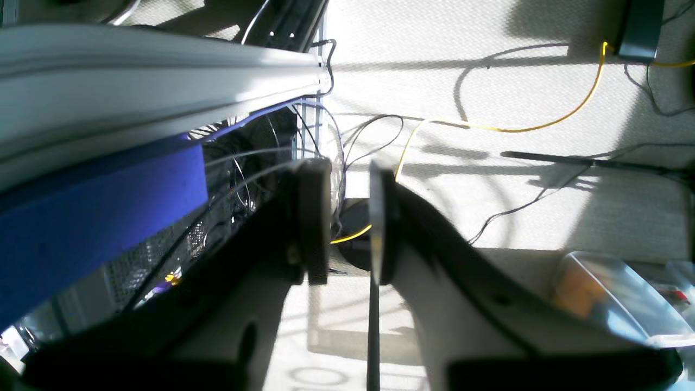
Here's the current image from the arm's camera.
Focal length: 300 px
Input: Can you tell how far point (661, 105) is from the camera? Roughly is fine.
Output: 70 cm.
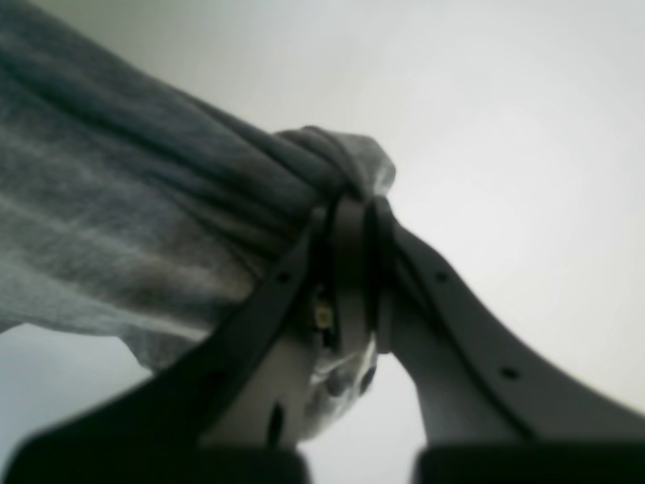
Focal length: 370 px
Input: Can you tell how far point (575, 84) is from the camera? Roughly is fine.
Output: 36 cm.
